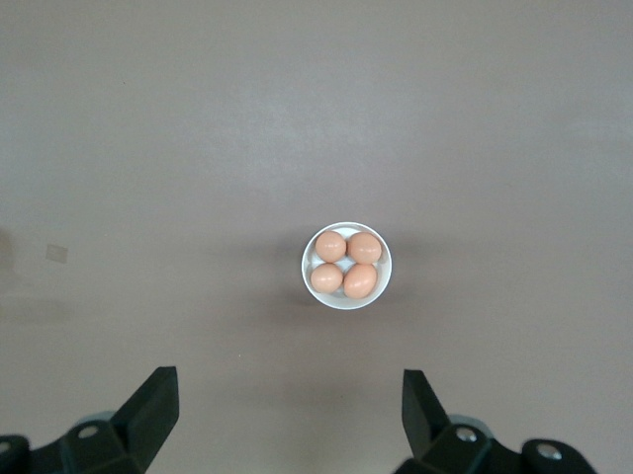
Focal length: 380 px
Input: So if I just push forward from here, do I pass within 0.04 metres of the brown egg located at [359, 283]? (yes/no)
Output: no
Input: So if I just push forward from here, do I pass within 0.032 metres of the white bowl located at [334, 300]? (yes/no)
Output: no
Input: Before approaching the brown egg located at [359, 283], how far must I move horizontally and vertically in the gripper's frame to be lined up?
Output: In the tool frame, pointing the fingers straight at the brown egg located at [359, 283] calls for a shift of 6.8 centimetres right and 4.0 centimetres down.
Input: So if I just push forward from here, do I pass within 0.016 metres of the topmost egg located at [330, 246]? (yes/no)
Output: no
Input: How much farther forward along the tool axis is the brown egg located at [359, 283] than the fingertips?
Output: Approx. 34.1 centimetres.
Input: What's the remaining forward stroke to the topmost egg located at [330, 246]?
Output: It's 34.0 centimetres.
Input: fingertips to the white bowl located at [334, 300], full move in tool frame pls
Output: The gripper should go 3.6 centimetres right, 6.7 centimetres down and 35.5 centimetres forward.
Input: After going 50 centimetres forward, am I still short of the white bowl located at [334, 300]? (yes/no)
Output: no
